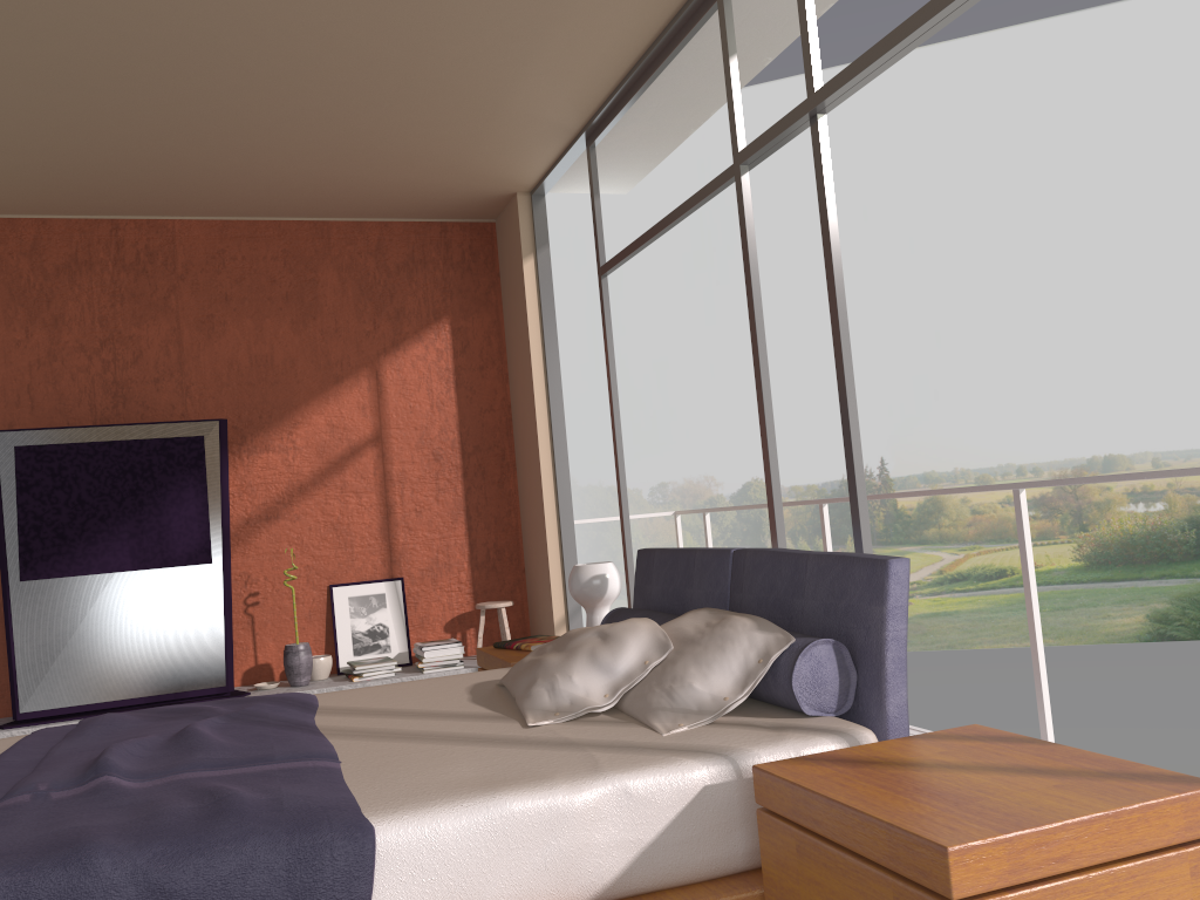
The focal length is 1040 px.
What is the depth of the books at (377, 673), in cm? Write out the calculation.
Endpoints: (348, 672), (400, 669)
Physical size ≈ 31.0 cm
Apparent size = √((400 - 348)² + (672 - 669)²) = 52 px
Distance = focal length × physical size / apparent size = 1040 × 31.0 / 52 = 620.0 cm
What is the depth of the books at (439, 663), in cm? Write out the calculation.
Endpoints: (416, 666), (462, 663)
Physical size ≈ 27.9 cm
Apparent size = √((462 - 416)² + (666 - 663)²) = 46 px
Distance = focal length × physical size / apparent size = 1040 × 27.9 / 46 = 630.8 cm
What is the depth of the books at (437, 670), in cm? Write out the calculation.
Endpoints: (419, 669), (464, 666)
Physical size ≈ 27.5 cm
Apparent size = √((464 - 419)² + (669 - 666)²) = 45 px
Distance = focal length × physical size / apparent size = 1040 × 27.5 / 45 = 635.6 cm
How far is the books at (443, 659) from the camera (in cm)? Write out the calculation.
Endpoints: (422, 662), (463, 654)
Physical size ≈ 25.6 cm
Apparent size = √((463 - 422)² + (662 - 654)²) = 42 px
Distance = focal length × physical size / apparent size = 1040 × 25.6 / 42 = 633.9 cm
